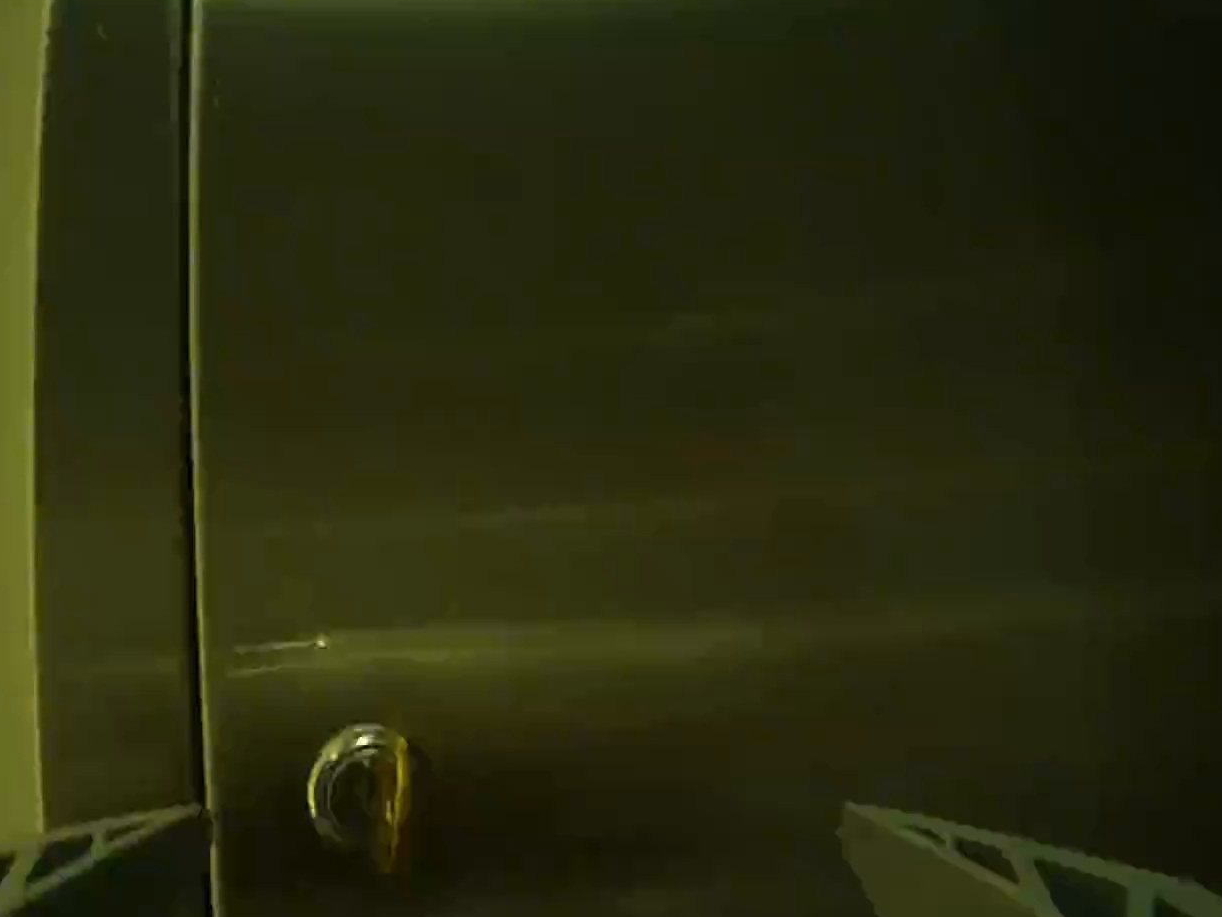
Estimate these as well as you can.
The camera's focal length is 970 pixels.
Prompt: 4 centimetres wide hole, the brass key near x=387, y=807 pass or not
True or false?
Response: True

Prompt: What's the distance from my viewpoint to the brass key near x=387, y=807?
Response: Approx. 16.3 centimetres

